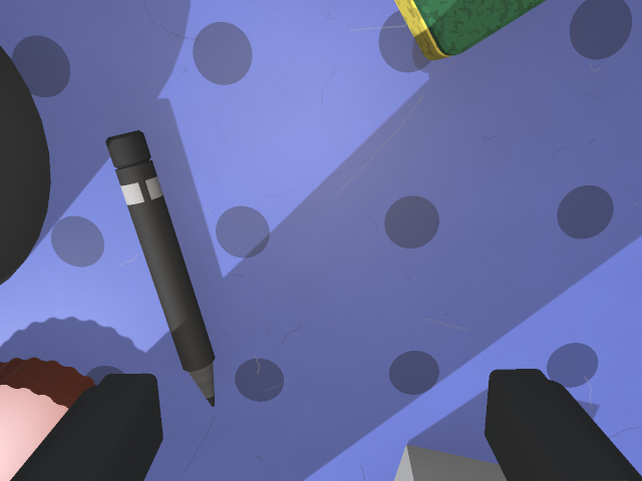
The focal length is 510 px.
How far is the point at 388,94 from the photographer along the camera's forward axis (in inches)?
5.61

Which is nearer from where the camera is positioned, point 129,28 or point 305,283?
point 129,28

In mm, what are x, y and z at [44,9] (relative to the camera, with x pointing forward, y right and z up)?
(138, -75, 62)

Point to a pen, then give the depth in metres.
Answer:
(164, 257), 0.147 metres

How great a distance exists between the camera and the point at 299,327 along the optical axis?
163 mm

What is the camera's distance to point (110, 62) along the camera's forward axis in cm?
14.2

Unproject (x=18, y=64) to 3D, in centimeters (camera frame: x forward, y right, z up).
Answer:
(14.2, -8.4, 4.9)

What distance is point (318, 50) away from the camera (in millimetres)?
140

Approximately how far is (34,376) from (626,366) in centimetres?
18.8

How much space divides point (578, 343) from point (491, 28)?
0.105 m

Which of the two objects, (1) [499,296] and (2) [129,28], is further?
(1) [499,296]

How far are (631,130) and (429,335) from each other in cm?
8.3

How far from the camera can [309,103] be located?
144mm

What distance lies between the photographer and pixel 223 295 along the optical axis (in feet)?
0.528

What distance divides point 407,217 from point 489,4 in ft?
0.204

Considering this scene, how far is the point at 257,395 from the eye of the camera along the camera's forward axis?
0.561 ft

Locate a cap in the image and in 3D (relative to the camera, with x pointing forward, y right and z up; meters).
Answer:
(32, 406), at (0.155, -0.087, -0.050)

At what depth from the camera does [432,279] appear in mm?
158
